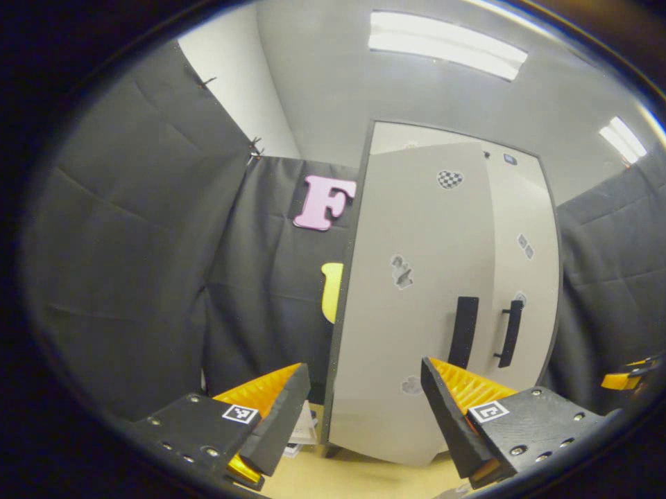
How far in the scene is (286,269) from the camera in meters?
0.948

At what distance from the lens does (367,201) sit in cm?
44.5

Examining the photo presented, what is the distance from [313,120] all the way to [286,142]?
0.474m

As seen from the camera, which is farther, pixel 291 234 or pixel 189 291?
pixel 291 234

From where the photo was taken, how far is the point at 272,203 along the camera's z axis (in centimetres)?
107.3

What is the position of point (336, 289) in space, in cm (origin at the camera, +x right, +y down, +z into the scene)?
(1.4, 18.9, 91.2)

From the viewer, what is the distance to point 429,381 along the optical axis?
0.359ft

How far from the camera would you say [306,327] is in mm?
851

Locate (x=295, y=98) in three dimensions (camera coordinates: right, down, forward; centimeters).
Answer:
(-50.6, -201.6, 202.7)

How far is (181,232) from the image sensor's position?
70.6 cm

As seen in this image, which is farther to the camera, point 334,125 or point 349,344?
point 334,125

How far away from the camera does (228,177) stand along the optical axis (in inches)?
38.46

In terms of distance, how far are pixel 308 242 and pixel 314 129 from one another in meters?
2.339

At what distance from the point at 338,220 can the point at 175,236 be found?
752mm

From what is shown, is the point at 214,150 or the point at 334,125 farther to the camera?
the point at 334,125

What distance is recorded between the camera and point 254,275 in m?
0.908

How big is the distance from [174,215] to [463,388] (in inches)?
35.98
